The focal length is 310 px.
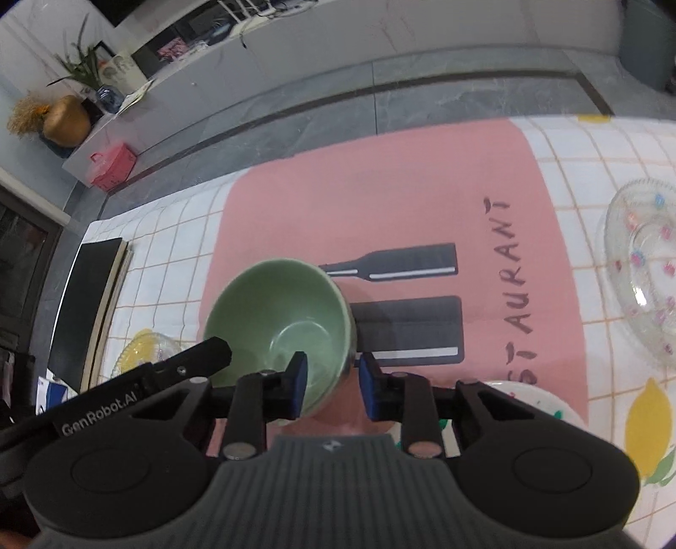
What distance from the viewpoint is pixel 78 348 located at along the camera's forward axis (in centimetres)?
29.4

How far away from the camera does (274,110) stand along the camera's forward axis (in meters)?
1.06

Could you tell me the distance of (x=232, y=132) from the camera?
3.632 ft

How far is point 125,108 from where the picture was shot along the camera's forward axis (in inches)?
44.50

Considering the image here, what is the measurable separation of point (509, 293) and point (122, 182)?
1.87 metres

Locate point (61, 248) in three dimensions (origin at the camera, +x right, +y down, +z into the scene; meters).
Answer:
(-1.860, -0.254, 1.573)

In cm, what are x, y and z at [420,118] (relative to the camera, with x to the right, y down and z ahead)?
(24.6, -46.9, 78.2)

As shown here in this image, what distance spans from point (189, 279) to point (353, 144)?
20.1cm

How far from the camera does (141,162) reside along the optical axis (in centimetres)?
139.8

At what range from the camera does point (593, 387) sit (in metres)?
0.13

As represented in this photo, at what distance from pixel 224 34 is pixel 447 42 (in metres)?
0.86

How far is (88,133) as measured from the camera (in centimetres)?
134.6

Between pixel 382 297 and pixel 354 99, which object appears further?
pixel 354 99

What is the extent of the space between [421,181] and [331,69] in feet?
3.63

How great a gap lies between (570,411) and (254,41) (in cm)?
132.4

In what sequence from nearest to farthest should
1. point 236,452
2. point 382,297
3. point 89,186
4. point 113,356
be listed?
point 236,452 → point 382,297 → point 113,356 → point 89,186

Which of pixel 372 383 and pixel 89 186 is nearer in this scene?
pixel 372 383

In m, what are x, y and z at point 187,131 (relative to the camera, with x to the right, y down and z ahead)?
(-0.702, -0.748, 1.291)

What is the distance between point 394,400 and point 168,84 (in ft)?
5.00

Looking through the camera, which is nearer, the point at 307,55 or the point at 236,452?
the point at 236,452

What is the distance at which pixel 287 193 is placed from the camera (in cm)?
27.7

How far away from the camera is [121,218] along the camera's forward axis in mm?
437

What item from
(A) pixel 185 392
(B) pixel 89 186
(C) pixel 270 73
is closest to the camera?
(A) pixel 185 392
